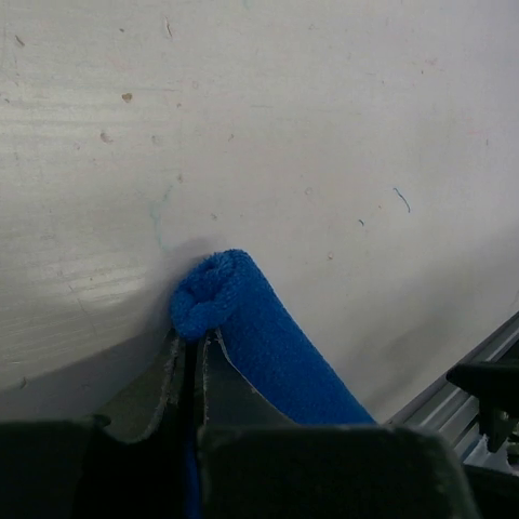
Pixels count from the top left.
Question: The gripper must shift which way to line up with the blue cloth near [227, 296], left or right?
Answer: Right

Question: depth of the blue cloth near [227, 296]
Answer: 136 mm

